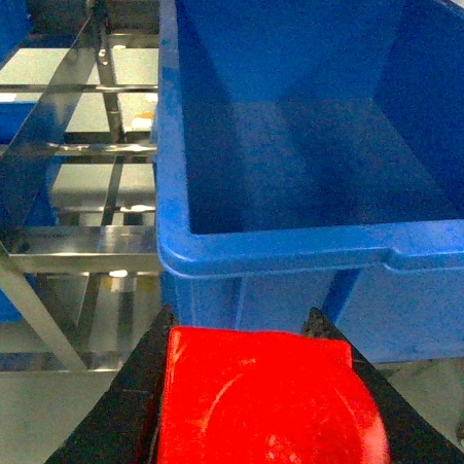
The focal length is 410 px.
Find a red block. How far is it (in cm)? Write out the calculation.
Pixel: (261, 397)
Edges: (164, 395), (369, 395)
Apparent span = 369 - 164 = 205 px
Physical span ≈ 3.2 cm
Distance from the camera = focal length · physical span / apparent span = 410 · 3.2 / 205 = 6.4 cm
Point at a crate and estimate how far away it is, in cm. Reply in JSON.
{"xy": [342, 127], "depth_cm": 61.2}
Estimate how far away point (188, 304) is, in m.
0.248
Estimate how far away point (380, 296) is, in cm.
24.8
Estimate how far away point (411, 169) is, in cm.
54.1
